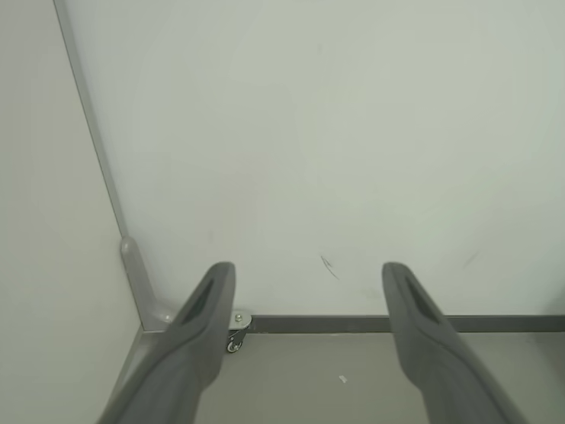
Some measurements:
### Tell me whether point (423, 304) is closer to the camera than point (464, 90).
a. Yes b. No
a. Yes

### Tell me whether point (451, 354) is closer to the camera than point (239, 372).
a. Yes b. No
a. Yes

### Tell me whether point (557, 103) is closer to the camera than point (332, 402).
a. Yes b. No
a. Yes

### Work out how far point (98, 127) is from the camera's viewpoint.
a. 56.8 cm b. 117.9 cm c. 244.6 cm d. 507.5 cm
a. 56.8 cm

